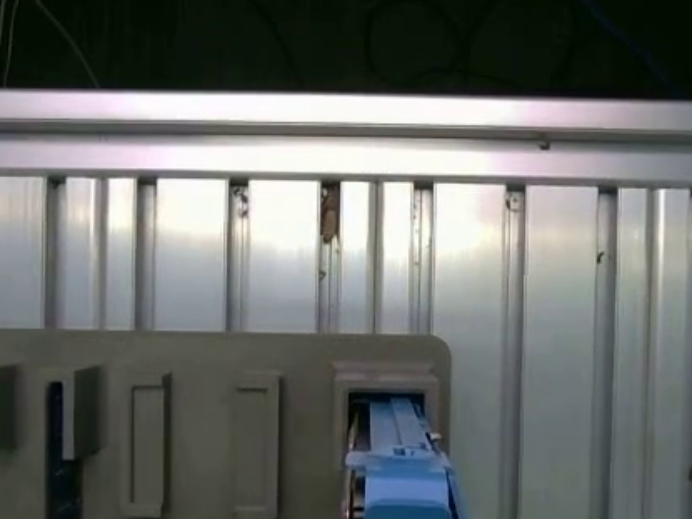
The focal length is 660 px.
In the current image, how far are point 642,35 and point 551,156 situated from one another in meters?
1.00

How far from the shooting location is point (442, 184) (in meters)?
0.29

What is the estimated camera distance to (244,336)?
0.28 metres

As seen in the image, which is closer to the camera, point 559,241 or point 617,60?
point 559,241

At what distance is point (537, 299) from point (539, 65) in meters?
0.95

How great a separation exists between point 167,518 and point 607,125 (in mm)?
252

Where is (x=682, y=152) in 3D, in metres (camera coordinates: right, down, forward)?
(0.146, -0.046, 0.287)

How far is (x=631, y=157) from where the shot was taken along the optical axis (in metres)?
0.29

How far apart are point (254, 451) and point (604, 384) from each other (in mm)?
154

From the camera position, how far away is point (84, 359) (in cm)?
27.9

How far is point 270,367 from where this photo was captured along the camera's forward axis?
27.6cm

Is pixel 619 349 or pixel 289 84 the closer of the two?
pixel 619 349

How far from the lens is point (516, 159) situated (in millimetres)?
289

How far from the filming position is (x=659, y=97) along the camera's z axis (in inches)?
44.67

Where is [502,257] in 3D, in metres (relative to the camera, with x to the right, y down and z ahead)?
(0.068, 0.000, 0.287)

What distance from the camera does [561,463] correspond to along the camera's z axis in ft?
0.92

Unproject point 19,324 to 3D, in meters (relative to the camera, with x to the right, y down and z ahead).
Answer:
(-0.143, 0.029, 0.289)

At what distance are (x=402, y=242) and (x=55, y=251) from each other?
0.15 metres

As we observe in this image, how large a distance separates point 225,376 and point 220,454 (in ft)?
0.11

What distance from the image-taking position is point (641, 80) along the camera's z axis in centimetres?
113.6

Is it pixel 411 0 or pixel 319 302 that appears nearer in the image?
pixel 319 302
